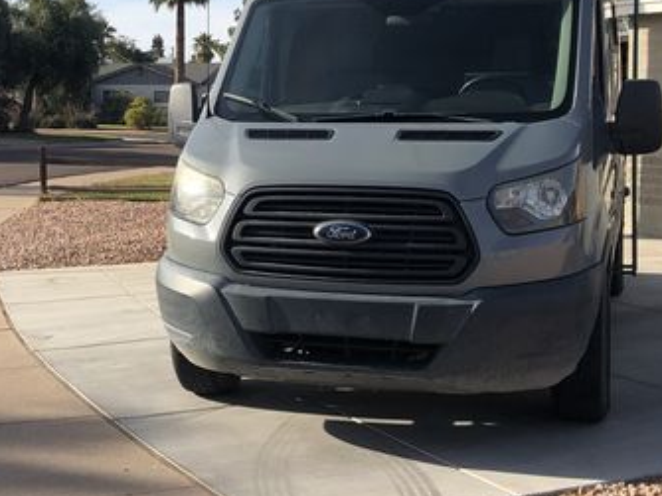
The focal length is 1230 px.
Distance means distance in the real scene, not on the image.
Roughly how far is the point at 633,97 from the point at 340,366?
2098 millimetres

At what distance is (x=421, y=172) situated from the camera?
17.7 feet

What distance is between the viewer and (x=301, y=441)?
6.05 m

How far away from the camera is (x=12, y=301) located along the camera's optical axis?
388 inches

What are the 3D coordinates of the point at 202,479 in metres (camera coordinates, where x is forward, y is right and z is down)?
(5.47, -0.57, 1.01)

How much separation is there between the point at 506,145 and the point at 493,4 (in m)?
1.19

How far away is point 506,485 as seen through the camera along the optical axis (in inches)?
215

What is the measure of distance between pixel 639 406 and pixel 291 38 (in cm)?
270

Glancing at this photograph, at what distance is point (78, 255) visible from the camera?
12.3 metres

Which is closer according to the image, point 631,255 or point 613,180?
point 613,180

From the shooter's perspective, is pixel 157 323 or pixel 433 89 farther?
pixel 157 323

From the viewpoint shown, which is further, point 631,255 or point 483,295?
point 631,255

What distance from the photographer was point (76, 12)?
5386 cm

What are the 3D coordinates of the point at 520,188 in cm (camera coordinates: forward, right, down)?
(546, 82, -26)

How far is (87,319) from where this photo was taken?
909 centimetres

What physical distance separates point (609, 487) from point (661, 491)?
20 centimetres

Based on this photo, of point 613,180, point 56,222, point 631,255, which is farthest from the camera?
point 56,222

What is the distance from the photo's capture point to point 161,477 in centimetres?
550

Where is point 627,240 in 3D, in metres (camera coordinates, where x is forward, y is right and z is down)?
(13.57, 3.15, -0.10)

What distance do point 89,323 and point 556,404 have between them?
153 inches

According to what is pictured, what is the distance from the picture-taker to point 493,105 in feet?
19.9

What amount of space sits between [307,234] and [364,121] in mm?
761

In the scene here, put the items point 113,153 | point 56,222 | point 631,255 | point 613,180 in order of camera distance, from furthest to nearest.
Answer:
point 113,153
point 56,222
point 631,255
point 613,180
